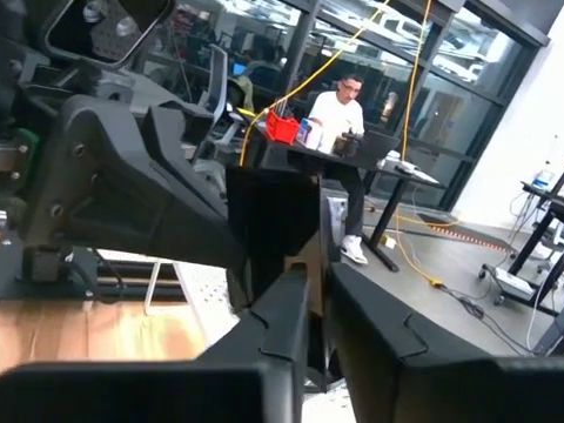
Quick check: how far is the point at (454, 391) from the point at (259, 99), in meters? 3.65 meters
Quick check: how far is the point at (457, 280) from the point at (432, 266), in meters? 0.24 meters
Quick check: how far is the point at (545, 341) from the point at (479, 320), in meters? 0.42 meters
